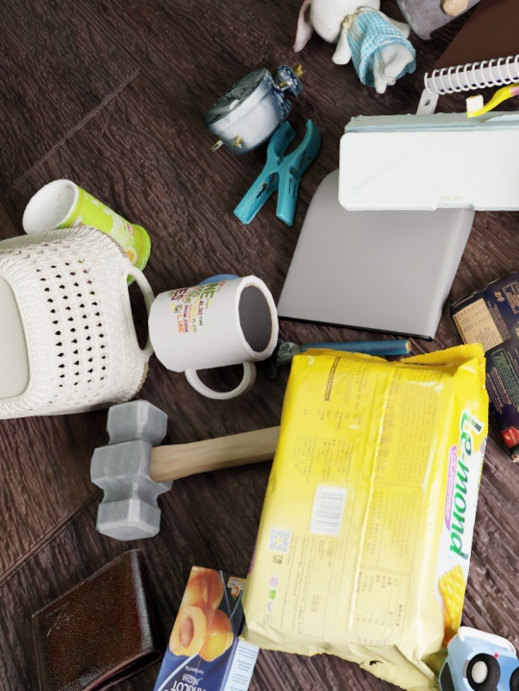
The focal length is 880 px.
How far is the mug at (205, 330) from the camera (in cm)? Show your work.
Edge pixels: (149, 337), (278, 337)
Real size ≈ 11.5 cm
Apparent size = 278 - 149 = 129 px
Distance = focal length * real size / apparent size = 880 * 11.5 / 129 = 78.4 cm
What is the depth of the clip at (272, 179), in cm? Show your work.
Edge pixels: (292, 126), (242, 223)
Real size ≈ 11.3 cm
Apparent size = sqrt((292 - 242)^2 + (223 - 126)^2) = 109 px
Distance = focal length * real size / apparent size = 880 * 11.3 / 109 = 91.2 cm
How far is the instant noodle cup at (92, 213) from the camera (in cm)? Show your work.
Edge pixels: (25, 206), (151, 246)
Real size ≈ 14.0 cm
Apparent size = sqrt((151 - 25)^2 + (246 - 206)^2) = 132 px
Distance = focal length * real size / apparent size = 880 * 14.0 / 132 = 93.3 cm
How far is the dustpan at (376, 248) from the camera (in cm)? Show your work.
Edge pixels: (297, 240), (452, 285)
Real size ≈ 14.9 cm
Apparent size = sqrt((452 - 297)^2 + (285 - 240)^2) = 161 px
Distance = focal length * real size / apparent size = 880 * 14.9 / 161 = 81.4 cm
